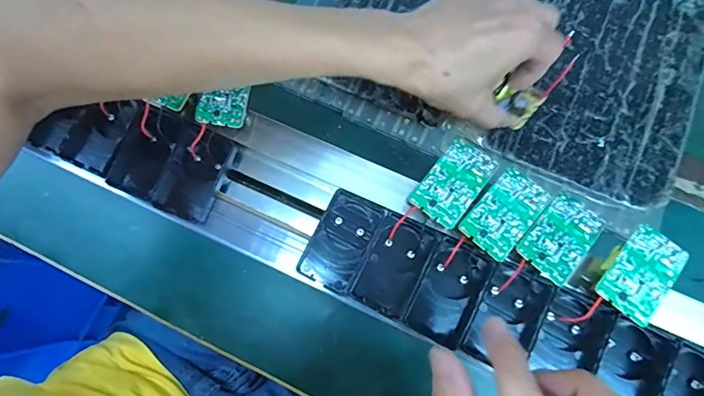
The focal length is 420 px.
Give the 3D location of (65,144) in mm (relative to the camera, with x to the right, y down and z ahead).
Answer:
(-238, -45, 329)

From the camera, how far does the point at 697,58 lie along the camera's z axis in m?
0.420

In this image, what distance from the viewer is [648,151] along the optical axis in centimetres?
39.5

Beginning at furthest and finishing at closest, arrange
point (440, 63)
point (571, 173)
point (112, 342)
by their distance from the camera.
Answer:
point (112, 342)
point (571, 173)
point (440, 63)

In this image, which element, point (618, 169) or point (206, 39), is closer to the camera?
point (206, 39)

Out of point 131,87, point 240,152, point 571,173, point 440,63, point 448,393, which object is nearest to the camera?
point 448,393

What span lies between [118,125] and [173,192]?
0.089 meters

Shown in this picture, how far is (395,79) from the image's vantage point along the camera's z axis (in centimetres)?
28.0

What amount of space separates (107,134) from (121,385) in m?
0.257

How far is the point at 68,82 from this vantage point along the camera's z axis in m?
0.222

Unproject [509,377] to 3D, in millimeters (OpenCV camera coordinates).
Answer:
(73, 83, 203)

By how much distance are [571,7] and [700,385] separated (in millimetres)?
343

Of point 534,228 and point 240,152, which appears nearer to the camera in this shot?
point 534,228

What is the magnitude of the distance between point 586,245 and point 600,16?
0.263 meters

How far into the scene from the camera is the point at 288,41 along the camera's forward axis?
0.249 meters

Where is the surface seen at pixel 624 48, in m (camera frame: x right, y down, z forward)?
(0.264, -0.147, 0.418)

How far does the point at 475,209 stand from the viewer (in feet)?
1.000

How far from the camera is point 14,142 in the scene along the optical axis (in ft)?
0.707

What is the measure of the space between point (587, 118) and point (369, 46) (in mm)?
251

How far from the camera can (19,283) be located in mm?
501

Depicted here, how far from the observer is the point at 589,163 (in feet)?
1.282

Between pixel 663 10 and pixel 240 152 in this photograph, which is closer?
pixel 240 152

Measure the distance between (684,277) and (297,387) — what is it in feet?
1.151
